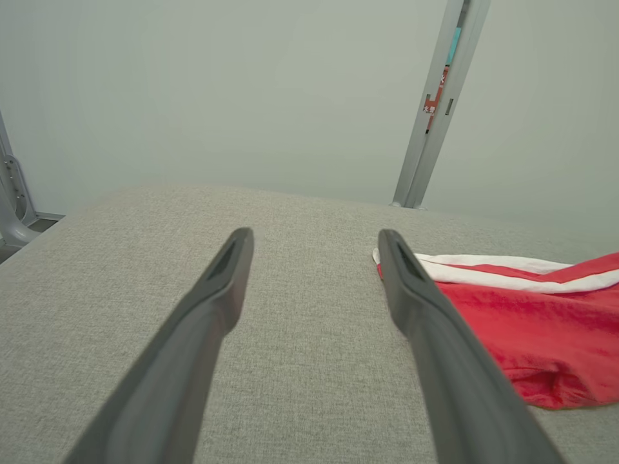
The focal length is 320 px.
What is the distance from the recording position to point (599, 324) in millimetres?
255

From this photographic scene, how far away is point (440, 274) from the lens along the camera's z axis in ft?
0.97

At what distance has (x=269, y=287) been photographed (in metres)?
0.28

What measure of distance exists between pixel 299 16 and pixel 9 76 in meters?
0.66

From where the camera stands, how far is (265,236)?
354mm

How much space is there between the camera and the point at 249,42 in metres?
0.62

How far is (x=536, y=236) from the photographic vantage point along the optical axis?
0.45m

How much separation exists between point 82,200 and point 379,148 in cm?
77.6

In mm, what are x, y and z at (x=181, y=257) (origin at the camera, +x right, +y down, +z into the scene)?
(-126, 25, 309)

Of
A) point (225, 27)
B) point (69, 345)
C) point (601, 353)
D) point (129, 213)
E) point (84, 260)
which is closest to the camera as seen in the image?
point (69, 345)

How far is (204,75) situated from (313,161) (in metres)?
0.30

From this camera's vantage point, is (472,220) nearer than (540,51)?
Yes

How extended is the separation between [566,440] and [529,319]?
9.0 cm

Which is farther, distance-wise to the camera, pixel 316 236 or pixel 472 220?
pixel 472 220

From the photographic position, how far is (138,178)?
0.78 m

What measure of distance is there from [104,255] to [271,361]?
0.20 meters

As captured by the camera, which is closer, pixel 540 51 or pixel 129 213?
pixel 129 213

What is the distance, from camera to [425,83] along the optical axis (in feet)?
2.14

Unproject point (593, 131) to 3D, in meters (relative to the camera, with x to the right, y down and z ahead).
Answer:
(0.640, -0.226, 0.689)

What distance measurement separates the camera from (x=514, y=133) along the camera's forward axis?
69.8 centimetres

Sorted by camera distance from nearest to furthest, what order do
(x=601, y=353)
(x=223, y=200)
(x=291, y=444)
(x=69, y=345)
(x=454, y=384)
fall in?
1. (x=454, y=384)
2. (x=291, y=444)
3. (x=69, y=345)
4. (x=601, y=353)
5. (x=223, y=200)

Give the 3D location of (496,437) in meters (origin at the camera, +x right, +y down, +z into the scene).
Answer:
(0.031, 0.034, 0.053)

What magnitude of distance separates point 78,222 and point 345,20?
57.8 centimetres
